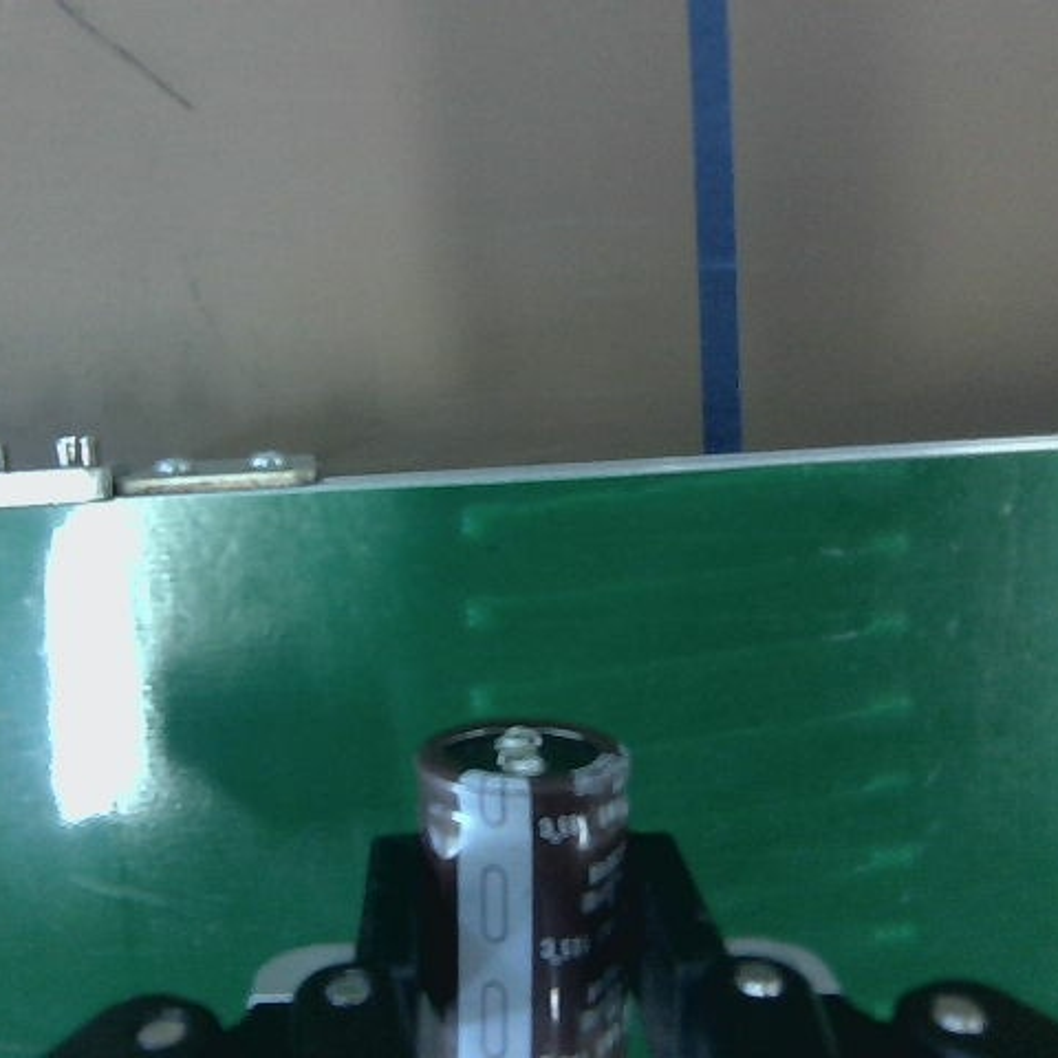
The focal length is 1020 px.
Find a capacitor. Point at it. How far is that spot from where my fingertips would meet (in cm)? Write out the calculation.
Where the fingertips would meet: at (519, 898), depth ≈ 16.0 cm
Capacitor: at (525, 803), depth ≈ 13.3 cm
Ahead = object depth - fingertip depth = 13.3 - 16.0 = -2.7 cm
Right of the fingertips ≈ -0.1 cm
Down from the fingertips ≈ -2.2 cm
Distance = √(ahead² + right² + down²) = √((-2.7)² + (-0.1)² + (-2.2)²) = 3.5 cm
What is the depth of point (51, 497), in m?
0.162
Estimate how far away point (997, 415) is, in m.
0.260
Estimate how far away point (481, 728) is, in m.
0.154
